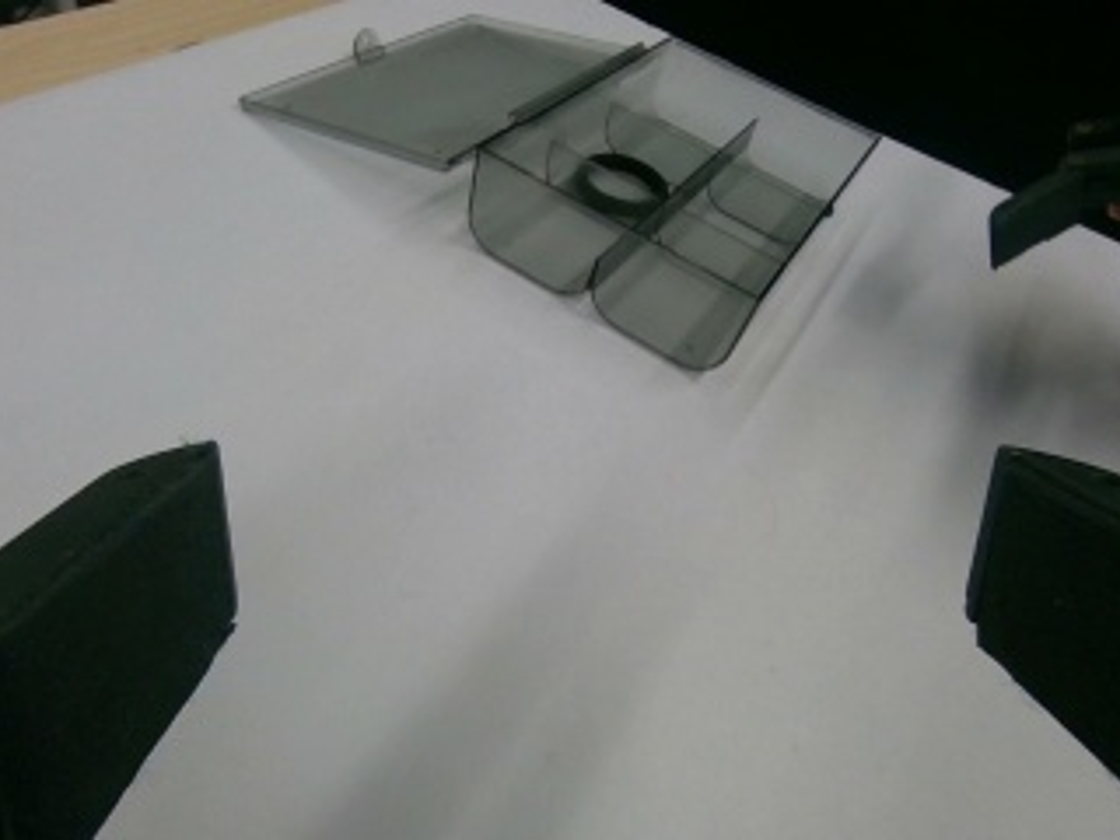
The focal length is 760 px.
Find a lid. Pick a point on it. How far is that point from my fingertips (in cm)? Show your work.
Where the fingertips would meet: at (597, 470), depth ≈ 11.4 cm
Lid: at (425, 96), depth ≈ 39.4 cm
Forward = object depth - fingertip depth = 39.4 - 11.4 = 28.0 cm
Right of the fingertips ≈ -6.5 cm
Down from the fingertips ≈ -17.6 cm
Straight-line distance = sqrt(forward^2 + right^2 + down^2) = sqrt(28.0^2 + (-6.5)^2 + (-17.6)^2) = 33.7 cm
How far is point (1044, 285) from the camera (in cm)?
40.5
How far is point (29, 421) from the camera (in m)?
0.226
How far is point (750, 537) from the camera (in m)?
0.256
